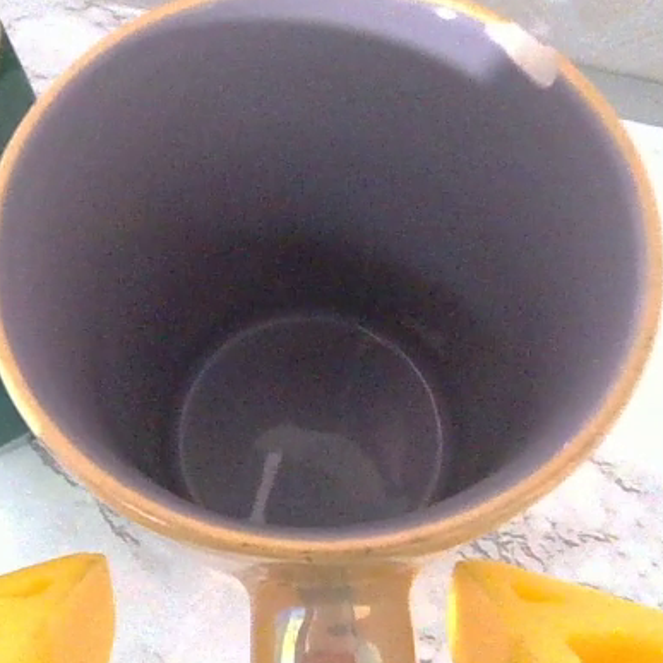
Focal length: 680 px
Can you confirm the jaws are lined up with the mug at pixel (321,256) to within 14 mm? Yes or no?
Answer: no
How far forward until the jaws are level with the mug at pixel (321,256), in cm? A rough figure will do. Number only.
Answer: 7
